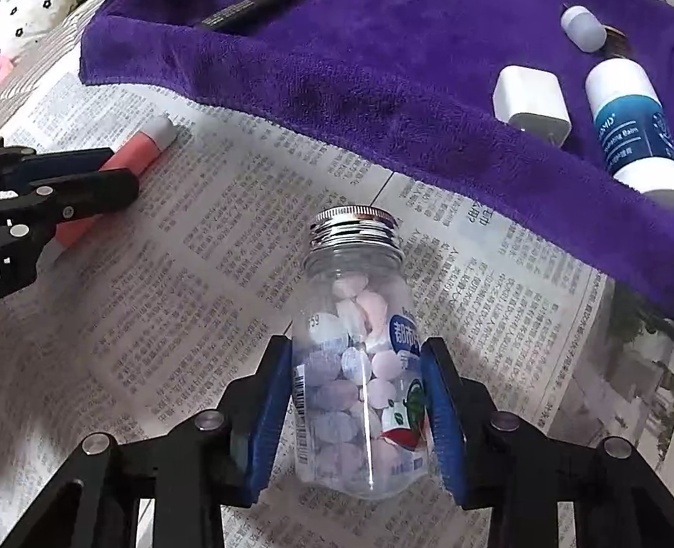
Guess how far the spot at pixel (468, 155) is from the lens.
roughly 12 cm
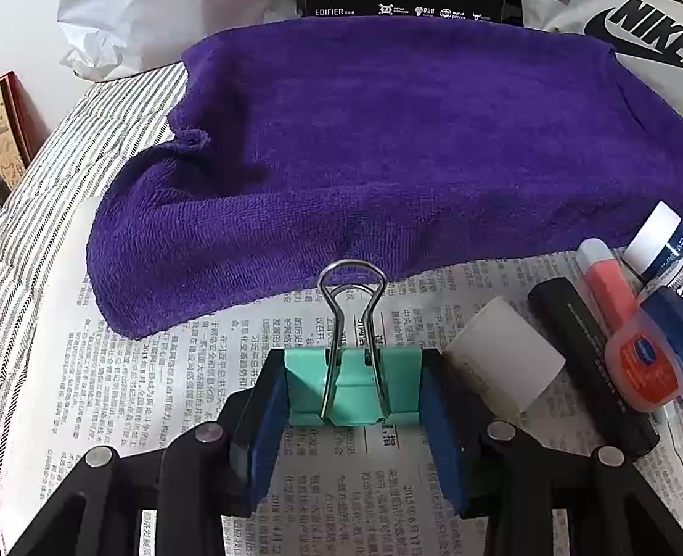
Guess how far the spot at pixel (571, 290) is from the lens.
roughly 13 cm
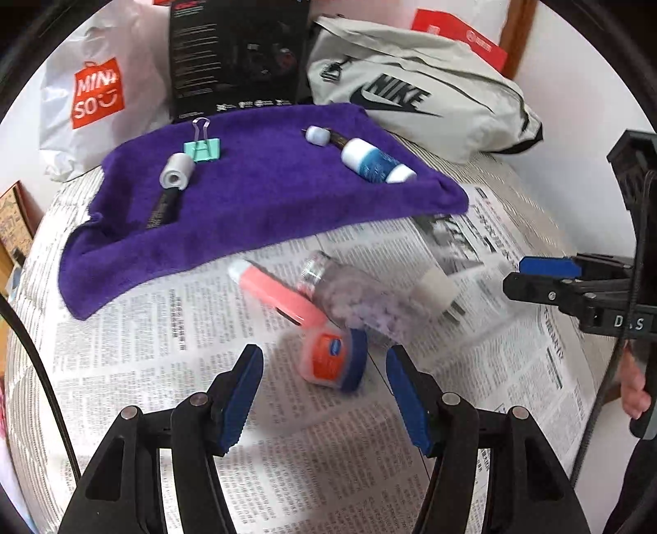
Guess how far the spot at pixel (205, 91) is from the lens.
roughly 28 cm
